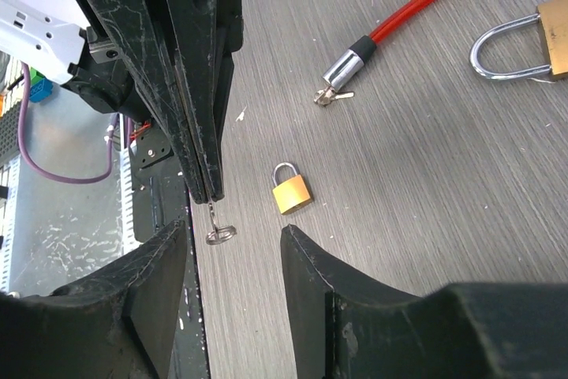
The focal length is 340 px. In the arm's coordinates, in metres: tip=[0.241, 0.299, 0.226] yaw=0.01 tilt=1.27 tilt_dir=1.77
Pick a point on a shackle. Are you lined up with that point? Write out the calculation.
Shackle: pixel (536, 71)
Spot straight below the gripper: (354, 271)
Offset right in the picture ~ 0.167 m
Offset up in the picture ~ 0.150 m
Picture right, in the arm's axes = (cos(yaw), sin(yaw)) = (cos(0.01), sin(0.01)) = (1.000, 0.010)
Picture up, in the arm's axes = (-sin(yaw), cos(yaw)) = (-0.010, 1.000)
Move = offset right * picture right + offset up * picture up = 0.167 * (1.000, 0.010) + 0.150 * (-0.010, 1.000) = (0.166, 0.152) m
Target = tip + move = (0.241, 0.299) + (0.166, 0.152) = (0.407, 0.451) m
Length of the move = sqrt(0.166**2 + 0.152**2) = 0.225 m
Lined up (within 0.02 m)? 0.225 >= 0.02, so no
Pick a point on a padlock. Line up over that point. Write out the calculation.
Padlock: pixel (290, 191)
Spot straight below the gripper: (354, 271)
Offset right in the picture ~ -0.054 m
Offset up in the picture ~ 0.085 m
Picture right, in the arm's axes = (cos(yaw), sin(yaw)) = (cos(0.01), sin(0.01)) = (1.000, 0.010)
Picture up, in the arm's axes = (-sin(yaw), cos(yaw)) = (-0.010, 1.000)
Move = offset right * picture right + offset up * picture up = -0.054 * (1.000, 0.010) + 0.085 * (-0.010, 1.000) = (-0.055, 0.084) m
Target = tip + move = (0.241, 0.299) + (-0.055, 0.084) = (0.186, 0.383) m
Length of the move = sqrt((-0.055)**2 + 0.084**2) = 0.100 m
Lined up already (within 0.02 m)? 0.100 >= 0.02, so no
